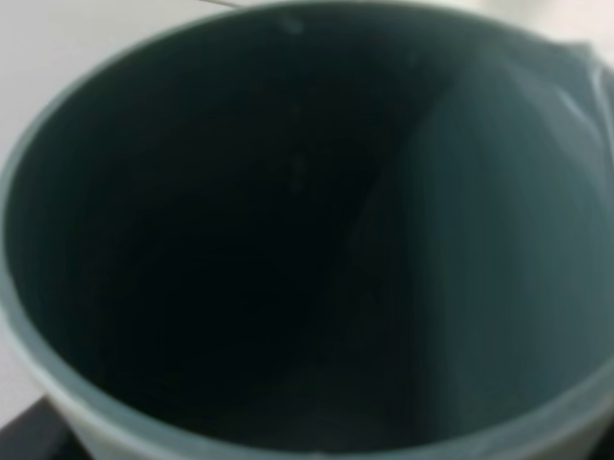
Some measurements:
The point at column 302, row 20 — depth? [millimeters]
103 millimeters
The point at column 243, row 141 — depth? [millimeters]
117 millimeters
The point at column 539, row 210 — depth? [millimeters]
106 millimeters
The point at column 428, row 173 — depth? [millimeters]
123 millimeters
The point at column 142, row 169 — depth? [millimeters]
105 millimeters
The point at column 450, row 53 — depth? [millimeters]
105 millimeters
